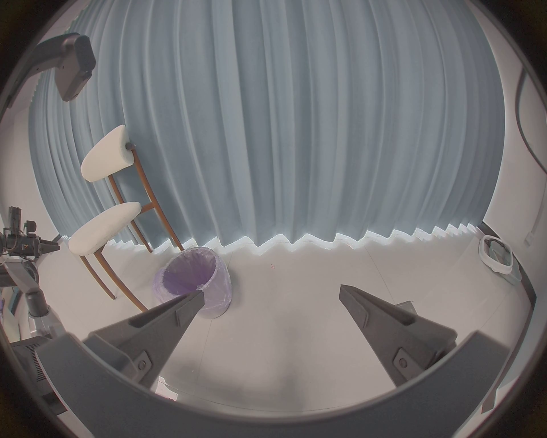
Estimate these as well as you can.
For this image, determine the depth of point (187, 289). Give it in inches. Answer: About 21.9 in.
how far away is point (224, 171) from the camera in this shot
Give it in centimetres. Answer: About 67.5 cm.
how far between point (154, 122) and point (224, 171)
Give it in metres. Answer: About 0.411 m.
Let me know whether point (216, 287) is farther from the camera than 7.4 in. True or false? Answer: True.
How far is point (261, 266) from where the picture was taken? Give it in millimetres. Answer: About 769 mm.
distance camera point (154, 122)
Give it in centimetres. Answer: About 46.7 cm.
